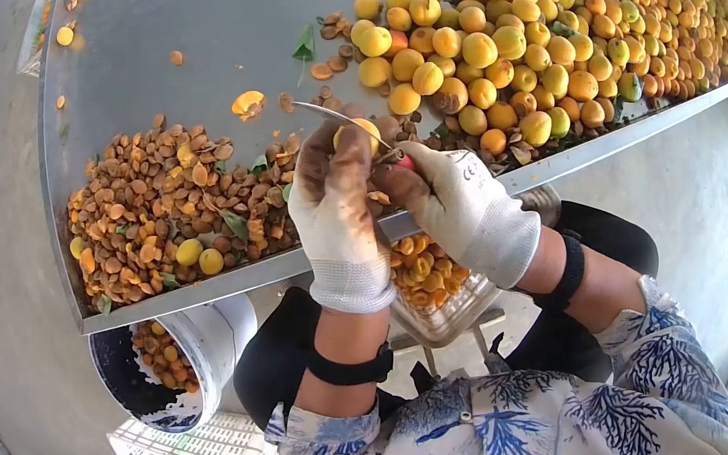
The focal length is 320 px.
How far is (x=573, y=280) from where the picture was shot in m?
0.226

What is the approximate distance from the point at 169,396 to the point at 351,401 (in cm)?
64.6

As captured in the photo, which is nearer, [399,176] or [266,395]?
[399,176]

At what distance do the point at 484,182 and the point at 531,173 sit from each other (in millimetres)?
140

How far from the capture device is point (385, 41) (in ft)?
1.046

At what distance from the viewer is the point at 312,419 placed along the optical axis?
245 millimetres

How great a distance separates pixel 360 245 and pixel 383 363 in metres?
0.128

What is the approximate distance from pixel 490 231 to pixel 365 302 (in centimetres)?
10.2

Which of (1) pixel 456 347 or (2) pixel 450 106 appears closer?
(2) pixel 450 106

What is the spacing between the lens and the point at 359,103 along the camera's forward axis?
0.373 metres

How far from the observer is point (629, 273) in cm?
22.6

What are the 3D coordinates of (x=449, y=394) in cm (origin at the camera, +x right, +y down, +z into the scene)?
(9.3, 18.2, 30.6)

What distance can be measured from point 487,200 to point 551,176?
168mm

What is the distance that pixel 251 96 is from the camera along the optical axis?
35.7cm

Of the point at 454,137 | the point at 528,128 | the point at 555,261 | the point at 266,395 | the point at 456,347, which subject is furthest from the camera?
the point at 456,347

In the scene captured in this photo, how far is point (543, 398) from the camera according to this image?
0.243m

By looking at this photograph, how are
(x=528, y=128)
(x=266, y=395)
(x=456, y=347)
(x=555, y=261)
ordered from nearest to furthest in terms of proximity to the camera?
(x=555, y=261) < (x=266, y=395) < (x=528, y=128) < (x=456, y=347)

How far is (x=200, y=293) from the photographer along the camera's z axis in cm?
34.1

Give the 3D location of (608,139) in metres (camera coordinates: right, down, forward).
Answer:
(0.317, -0.107, 0.314)

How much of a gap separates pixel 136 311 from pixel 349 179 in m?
0.362

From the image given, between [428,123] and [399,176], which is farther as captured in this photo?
[428,123]

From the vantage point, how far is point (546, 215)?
1.776ft

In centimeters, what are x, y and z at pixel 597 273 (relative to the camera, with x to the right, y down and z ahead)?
(20.2, 4.3, 22.2)
